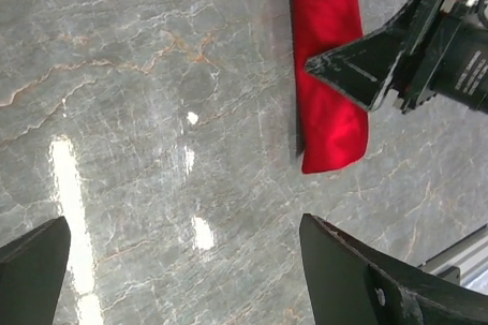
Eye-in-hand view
**Forward distance along the gripper's axis, fingertips to the red cloth at column 326, row 17?**
25.5 cm

**Sideways adjustment for the red cloth at column 326, row 17?**
right: 12.2 cm

